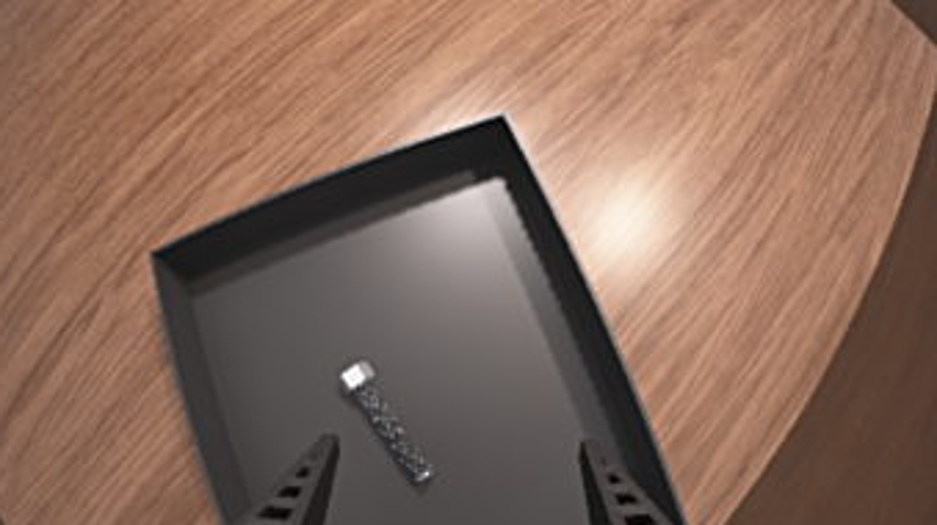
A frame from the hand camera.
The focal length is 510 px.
From where the fingers are now, what move reaches the spot at pixel (590,205)? Give all three directions. Answer in a sentence. Relative to the gripper's fingertips, the spot at pixel (590,205) is positioned 2.9in right, 0.6in up and 7.5in forward.
Measure how far the spot at pixel (109,51) sits above or below the gripper's centerline in the wrist view. Answer in a sentence. Measured in the wrist cam image, the spot at pixel (109,51)'s vertical distance from the end effector's aim line is 5.5in up.
The spot at pixel (216,180): lateral and vertical shift needed to align the TCP? Answer in a sentence. The sideways and vertical offset from the gripper's axis to the spot at pixel (216,180) is 6.2in left and 1.2in up.
